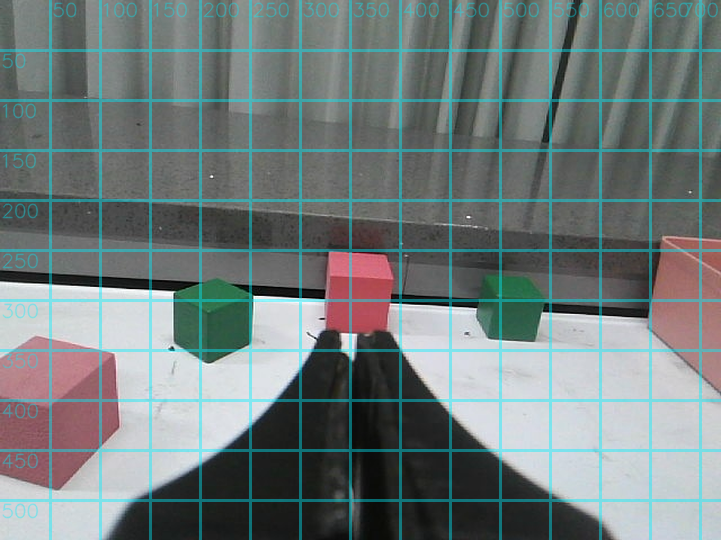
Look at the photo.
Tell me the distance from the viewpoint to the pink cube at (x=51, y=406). 308 millimeters
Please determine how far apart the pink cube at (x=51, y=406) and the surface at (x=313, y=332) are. 251 millimeters
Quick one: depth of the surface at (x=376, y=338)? 118 millimeters
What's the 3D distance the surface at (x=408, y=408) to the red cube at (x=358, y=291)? 427 millimeters
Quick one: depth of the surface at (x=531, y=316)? 540 millimeters
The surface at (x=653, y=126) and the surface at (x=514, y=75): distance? 333 millimeters
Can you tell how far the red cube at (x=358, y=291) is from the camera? 512 millimeters
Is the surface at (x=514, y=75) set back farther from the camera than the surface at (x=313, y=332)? yes
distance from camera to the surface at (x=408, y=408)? 85 millimeters
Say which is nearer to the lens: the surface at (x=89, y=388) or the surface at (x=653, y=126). the surface at (x=89, y=388)
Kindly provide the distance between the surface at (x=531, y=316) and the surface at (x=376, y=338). 455 millimeters
